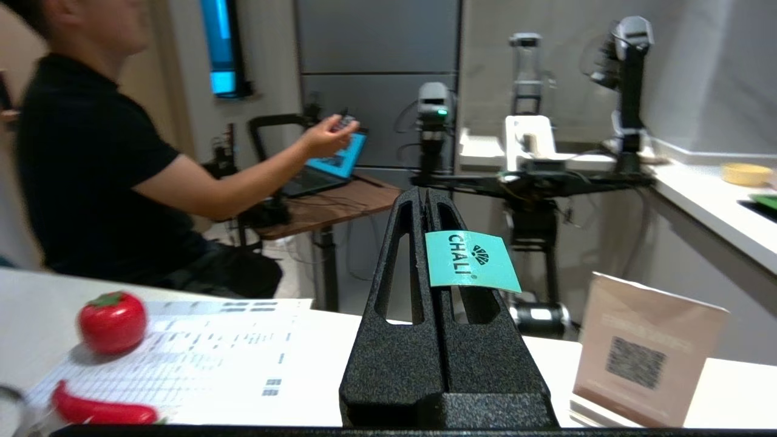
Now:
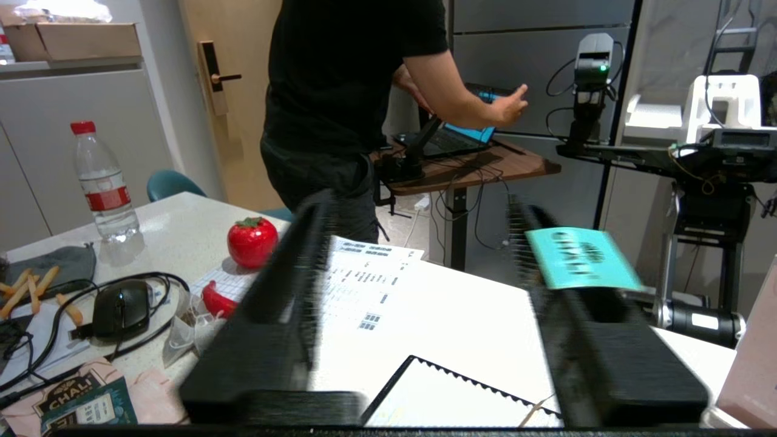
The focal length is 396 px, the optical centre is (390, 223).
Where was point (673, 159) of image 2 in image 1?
[501, 184]
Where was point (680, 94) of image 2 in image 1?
[496, 127]
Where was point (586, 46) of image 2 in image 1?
[425, 93]
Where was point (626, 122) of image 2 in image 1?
[460, 153]
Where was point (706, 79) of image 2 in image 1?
[514, 118]
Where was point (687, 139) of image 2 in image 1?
[508, 167]
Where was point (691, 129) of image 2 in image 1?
[509, 158]
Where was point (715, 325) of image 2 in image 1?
[548, 316]
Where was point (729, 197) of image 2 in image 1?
[543, 211]
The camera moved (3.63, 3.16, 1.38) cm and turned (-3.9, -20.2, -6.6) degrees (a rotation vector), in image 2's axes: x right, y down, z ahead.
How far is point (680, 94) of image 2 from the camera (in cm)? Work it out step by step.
Same point in image 1: (496, 127)
Lens distortion: small
With the camera's turn undone = (496, 127) rotated by (3.9, 20.2, 6.6) degrees = (689, 101)
Shift in x = 689 − 680 = 9 px, too small to triangulate
Depth by eye ≈ 171.8 cm
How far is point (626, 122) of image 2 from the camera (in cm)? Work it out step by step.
Same point in image 1: (460, 153)
Lens distortion: small
With the camera's turn undone = (460, 153) rotated by (3.9, 20.2, 6.6) degrees = (634, 131)
Shift in y = 131 − 122 = 9 px, too small to triangulate
Depth by eye ≈ 140.9 cm
